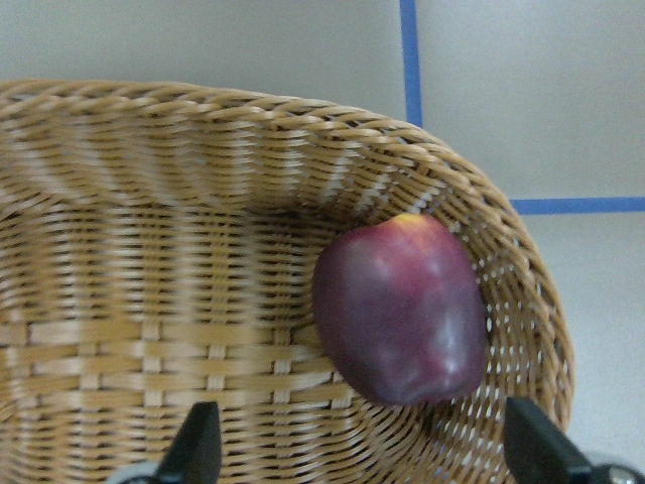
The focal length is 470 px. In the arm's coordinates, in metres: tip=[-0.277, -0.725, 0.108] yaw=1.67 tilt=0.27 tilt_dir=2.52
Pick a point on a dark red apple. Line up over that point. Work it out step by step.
Dark red apple: at (399, 307)
Spot straight below the gripper: (320, 371)
Gap right in the image ≈ 0.026 m
Gap up in the image ≈ 0.034 m
Image right, in the arm's axes = (cos(yaw), sin(yaw)) = (cos(1.67), sin(1.67)) = (-0.099, 0.995)
Image up, in the arm's axes = (-sin(yaw), cos(yaw)) = (-0.995, -0.099)
Move = gap right · image right + gap up · image up = 0.026 · (-0.099, 0.995) + 0.034 · (-0.995, -0.099) = (-0.036, 0.023) m
Target = tip + move = (-0.277, -0.725) + (-0.036, 0.023) = (-0.313, -0.702) m
Distance to move = √((-0.036)² + 0.023²) = 0.043 m
Lined up before the move (within 0.02 m)? 0.043 ≥ 0.02, so no
